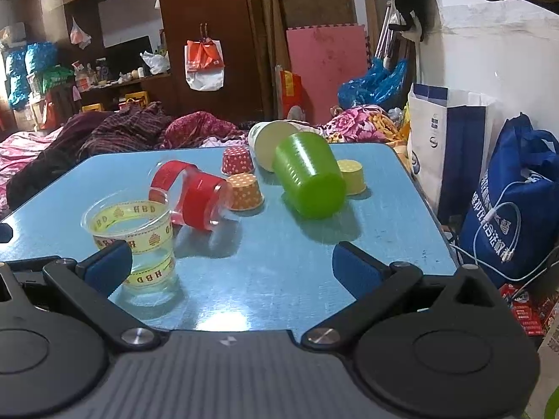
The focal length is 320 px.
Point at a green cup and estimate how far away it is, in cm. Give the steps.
Pixel: (305, 166)
Opposite edges: (284, 188), (337, 163)
Size in the image = sqrt((337 - 284)^2 + (188 - 163)^2) = 59 px
Actual size: about 6.2 cm
Depth = focal length * actual size / size in the image = 320 * 6.2 / 59 = 33.6 cm
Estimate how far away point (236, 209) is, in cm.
36.6
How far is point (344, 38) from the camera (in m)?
2.499
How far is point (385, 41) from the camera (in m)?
1.617
